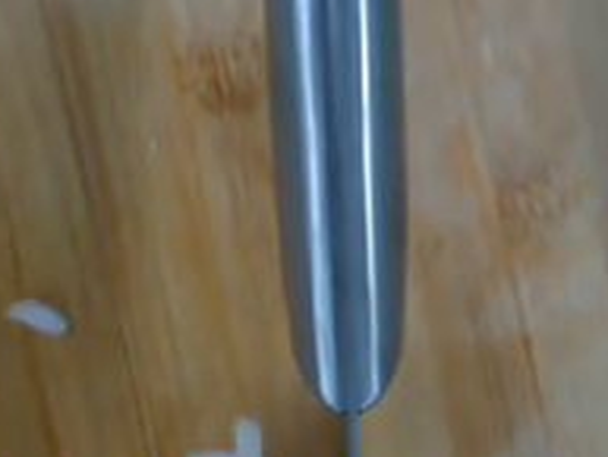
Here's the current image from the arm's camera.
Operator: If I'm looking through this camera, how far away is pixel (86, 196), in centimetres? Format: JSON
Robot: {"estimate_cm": 30.0}
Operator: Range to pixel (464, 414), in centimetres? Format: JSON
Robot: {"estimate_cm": 29.6}
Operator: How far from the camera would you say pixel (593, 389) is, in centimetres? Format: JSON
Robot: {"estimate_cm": 29.6}
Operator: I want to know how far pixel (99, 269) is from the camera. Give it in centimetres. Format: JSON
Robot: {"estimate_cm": 29.9}
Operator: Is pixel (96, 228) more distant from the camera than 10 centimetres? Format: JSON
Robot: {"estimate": true}
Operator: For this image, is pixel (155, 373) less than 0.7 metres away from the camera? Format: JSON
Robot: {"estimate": true}
